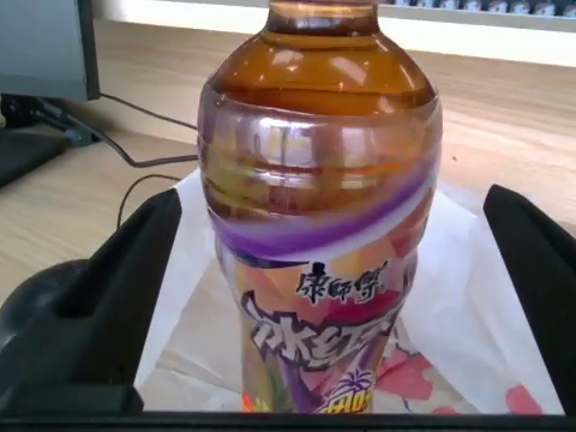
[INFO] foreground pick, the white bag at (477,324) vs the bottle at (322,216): bottle
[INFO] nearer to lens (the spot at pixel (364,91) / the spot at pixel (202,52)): spot at pixel (364,91)
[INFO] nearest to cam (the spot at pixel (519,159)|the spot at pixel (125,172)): spot at pixel (519,159)
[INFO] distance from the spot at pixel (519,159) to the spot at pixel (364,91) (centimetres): 35
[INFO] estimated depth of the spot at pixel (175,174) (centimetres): 45
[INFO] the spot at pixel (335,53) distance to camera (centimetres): 9
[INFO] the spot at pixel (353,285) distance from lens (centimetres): 10
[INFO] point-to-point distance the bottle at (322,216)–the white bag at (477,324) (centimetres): 18
